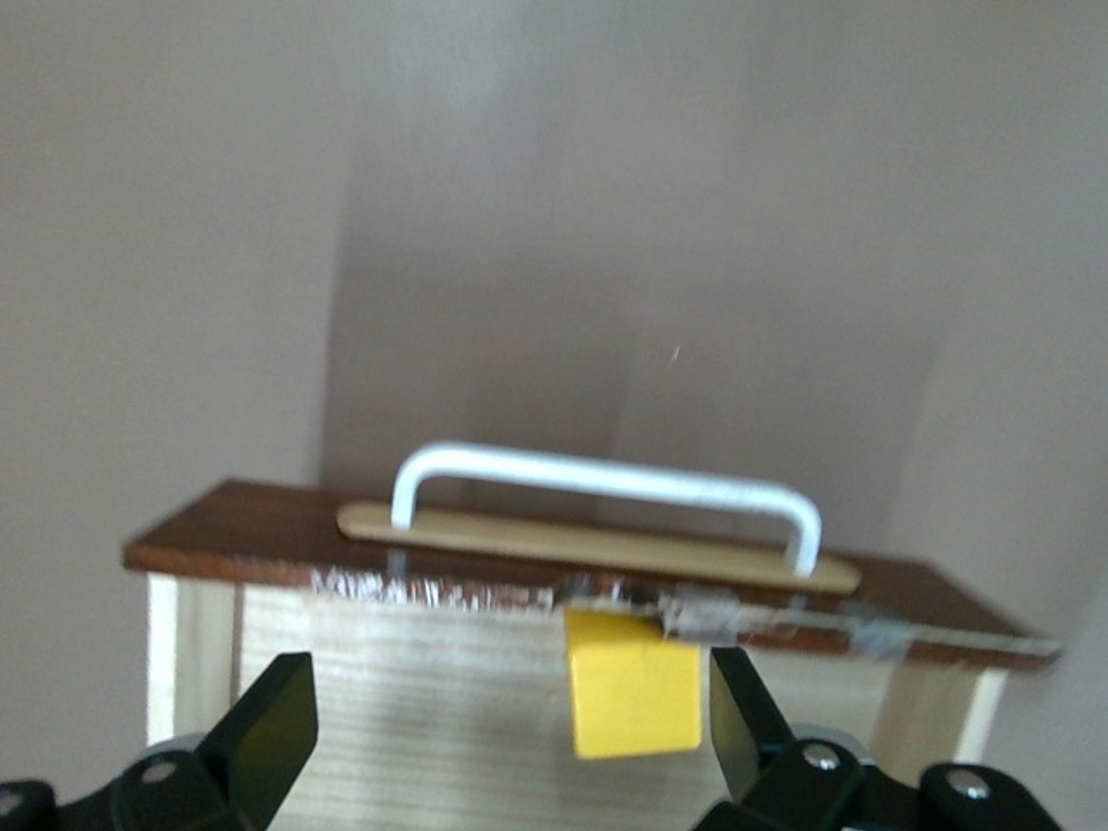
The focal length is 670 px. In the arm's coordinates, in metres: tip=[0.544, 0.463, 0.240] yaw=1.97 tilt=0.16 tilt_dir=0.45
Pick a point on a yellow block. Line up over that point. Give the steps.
Yellow block: pixel (634, 693)
Spot straight below the gripper: (531, 409)
Error right in the image ≈ 0.039 m
Error up in the image ≈ -0.063 m
Image right, in the arm's axes = (cos(yaw), sin(yaw)) = (cos(1.97), sin(1.97)) = (-0.389, 0.921)
Image up, in the arm's axes = (-sin(yaw), cos(yaw)) = (-0.921, -0.389)
Move = error right * image right + error up * image up = 0.039 * (-0.389, 0.921) + (-0.063) * (-0.921, -0.389) = (0.043, 0.060) m
New position = tip + move = (0.544, 0.463) + (0.043, 0.060) = (0.587, 0.523) m
Length of the move = sqrt(0.043^2 + 0.060^2) = 0.074 m
Already lined up (within 0.02 m)? 0.074 >= 0.02, so no
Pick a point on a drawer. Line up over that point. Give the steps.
Drawer: pixel (520, 719)
Spot straight below the gripper: (531, 409)
Error right in the image ≈ -0.006 m
Error up in the image ≈ -0.115 m
Image right, in the arm's axes = (cos(yaw), sin(yaw)) = (cos(1.97), sin(1.97)) = (-0.389, 0.921)
Image up, in the arm's axes = (-sin(yaw), cos(yaw)) = (-0.921, -0.389)
Move = error right * image right + error up * image up = -0.006 * (-0.389, 0.921) + (-0.115) * (-0.921, -0.389) = (0.108, 0.039) m
New position = tip + move = (0.544, 0.463) + (0.108, 0.039) = (0.652, 0.502) m
Length of the move = sqrt(0.108^2 + 0.039^2) = 0.115 m
Already lined up (within 0.02 m)? 0.115 >= 0.02, so no
